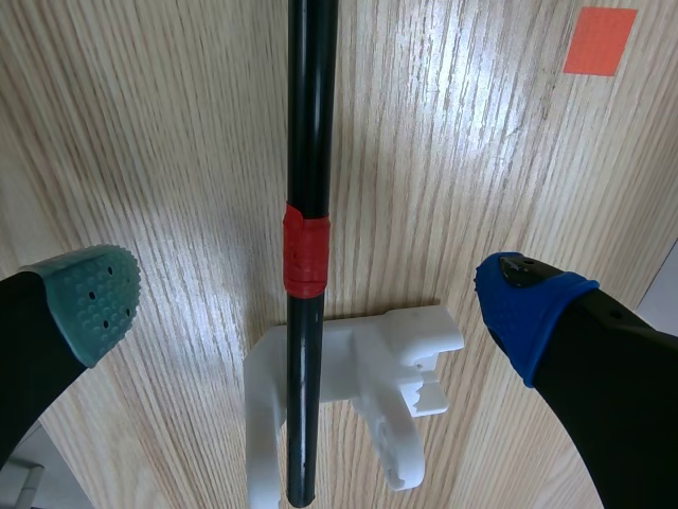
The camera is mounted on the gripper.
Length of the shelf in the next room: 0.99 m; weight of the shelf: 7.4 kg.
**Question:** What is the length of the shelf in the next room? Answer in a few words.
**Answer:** 0.99 m

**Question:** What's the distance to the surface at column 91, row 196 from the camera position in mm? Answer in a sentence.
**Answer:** The surface at column 91, row 196 sits about 123 mm away.

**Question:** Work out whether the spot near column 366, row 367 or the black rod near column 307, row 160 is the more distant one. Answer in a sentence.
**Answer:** The farther one is the spot near column 366, row 367.

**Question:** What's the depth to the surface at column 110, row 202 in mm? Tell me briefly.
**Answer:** 125 mm or so.

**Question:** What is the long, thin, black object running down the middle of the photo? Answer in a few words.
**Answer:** A rod with red tape

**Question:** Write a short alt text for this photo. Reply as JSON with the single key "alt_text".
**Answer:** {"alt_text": "Two gripper fingers, one with a green tip and one with a blue tip, on either side of a black rod and a white plastic part on a wood-grain surface."}

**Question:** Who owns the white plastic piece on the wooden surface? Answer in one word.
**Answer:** Unknown

